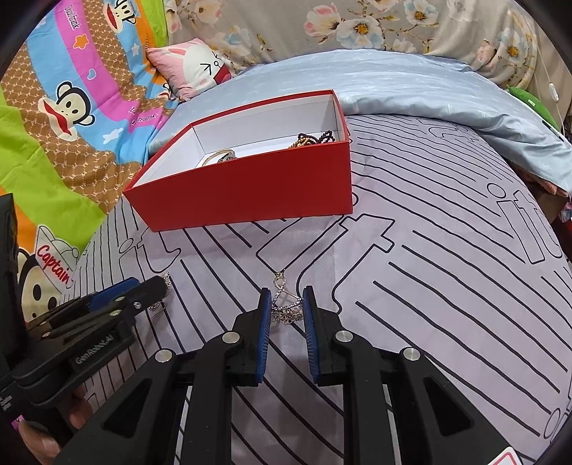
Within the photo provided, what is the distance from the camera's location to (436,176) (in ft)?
0.60

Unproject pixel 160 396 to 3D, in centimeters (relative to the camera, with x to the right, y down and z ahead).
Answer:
(-3.8, 4.6, 4.5)

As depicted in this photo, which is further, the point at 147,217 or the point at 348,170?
the point at 147,217

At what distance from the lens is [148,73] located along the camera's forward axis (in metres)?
0.57

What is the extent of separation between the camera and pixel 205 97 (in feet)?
2.06

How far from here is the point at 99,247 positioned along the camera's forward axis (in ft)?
0.82

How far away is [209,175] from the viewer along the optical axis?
6.36 inches

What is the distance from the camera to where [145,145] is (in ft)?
1.35

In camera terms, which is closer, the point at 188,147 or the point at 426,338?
the point at 426,338

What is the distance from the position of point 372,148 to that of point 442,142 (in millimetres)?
108

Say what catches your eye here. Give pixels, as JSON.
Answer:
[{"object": "cartoon monkey blanket", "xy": [72, 107]}]

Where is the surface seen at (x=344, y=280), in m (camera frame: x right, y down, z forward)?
(0.038, 0.027, 0.144)

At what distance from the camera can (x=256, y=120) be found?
29.0 centimetres

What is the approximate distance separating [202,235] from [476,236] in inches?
9.77

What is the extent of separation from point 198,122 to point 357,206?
11.02 inches

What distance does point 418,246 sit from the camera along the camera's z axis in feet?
0.47

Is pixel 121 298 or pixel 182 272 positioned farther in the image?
pixel 182 272

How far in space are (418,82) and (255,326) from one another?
0.58 m
